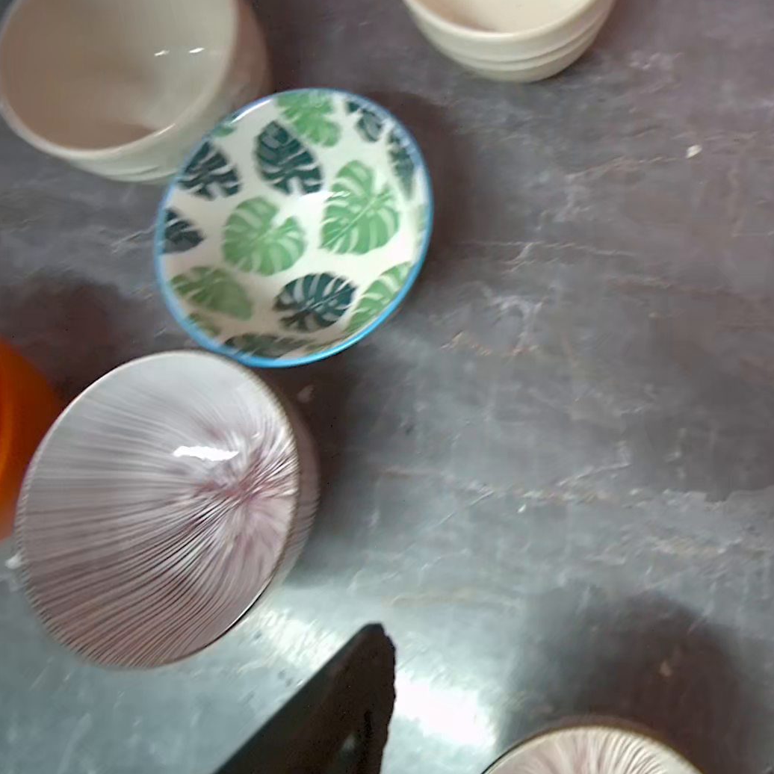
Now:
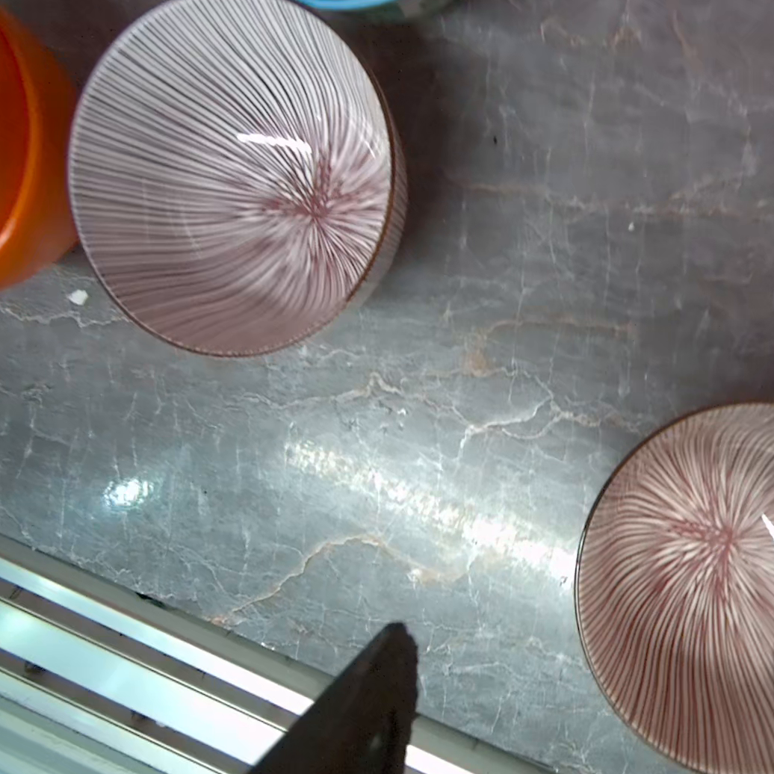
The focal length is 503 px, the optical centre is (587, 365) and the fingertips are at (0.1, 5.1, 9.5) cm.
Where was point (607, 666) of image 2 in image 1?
out of view
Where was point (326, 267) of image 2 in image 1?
[245, 549]
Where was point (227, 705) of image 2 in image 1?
out of view
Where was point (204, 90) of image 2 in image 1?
[154, 415]
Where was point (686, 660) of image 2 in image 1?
out of view
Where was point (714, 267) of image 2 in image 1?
[594, 548]
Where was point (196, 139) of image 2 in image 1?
[140, 454]
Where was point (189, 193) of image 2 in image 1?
[130, 487]
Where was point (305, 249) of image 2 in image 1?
[230, 529]
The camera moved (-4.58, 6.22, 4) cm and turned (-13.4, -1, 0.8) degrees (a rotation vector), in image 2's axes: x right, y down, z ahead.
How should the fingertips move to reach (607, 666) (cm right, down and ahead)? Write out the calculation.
In image 1: out of view, so can't triangulate
Estimated depth: about 16.6 cm
Right of the camera: about 0.7 cm
Down from the camera: about 9.3 cm
From the fingertips = (right, down, depth) - fingertips = (0.7, 9.3, 16.6) - (0.1, 5.1, 9.5) = (0.6, 4.2, 7.1) cm
Between the fingers? no
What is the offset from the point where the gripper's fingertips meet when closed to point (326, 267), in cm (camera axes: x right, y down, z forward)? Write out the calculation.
In image 1: (245, 549)
Lens distortion: small, but non-square pixels can throw off triangulation
Estimated depth: about 20.5 cm
Right of the camera: about -10.6 cm
Down from the camera: about -3.7 cm
From the fingertips = (right, down, depth) - fingertips = (-10.6, -3.7, 20.5) - (0.1, 5.1, 9.5) = (-10.7, -8.8, 11.0) cm
Between the fingers? no
